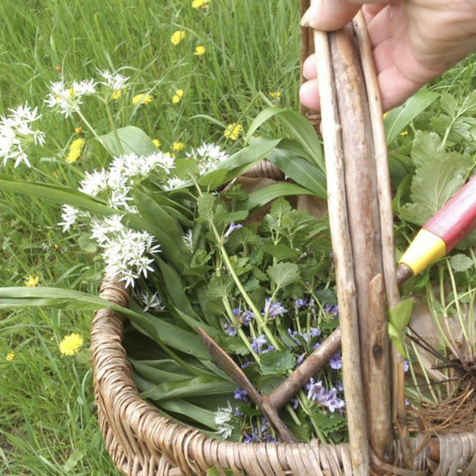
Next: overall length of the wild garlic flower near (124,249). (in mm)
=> 60 mm.
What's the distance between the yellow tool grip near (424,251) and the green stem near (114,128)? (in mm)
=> 289 mm.
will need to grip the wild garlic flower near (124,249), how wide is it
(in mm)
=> 42 mm.
